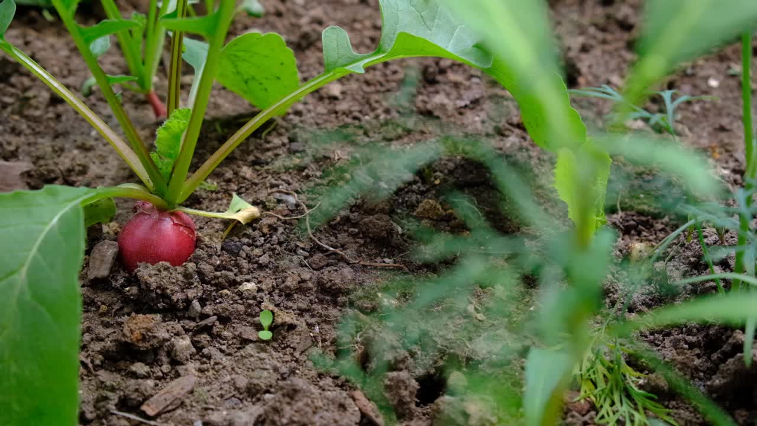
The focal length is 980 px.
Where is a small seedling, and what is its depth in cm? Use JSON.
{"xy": [643, 113], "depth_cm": 37.1}
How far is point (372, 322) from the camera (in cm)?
33.7
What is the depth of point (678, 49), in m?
0.258
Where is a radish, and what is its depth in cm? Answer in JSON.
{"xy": [156, 237], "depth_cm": 35.4}
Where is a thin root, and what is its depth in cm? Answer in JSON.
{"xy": [319, 242], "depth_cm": 37.2}
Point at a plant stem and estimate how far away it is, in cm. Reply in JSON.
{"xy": [747, 151], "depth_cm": 32.0}
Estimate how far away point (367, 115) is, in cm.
43.9
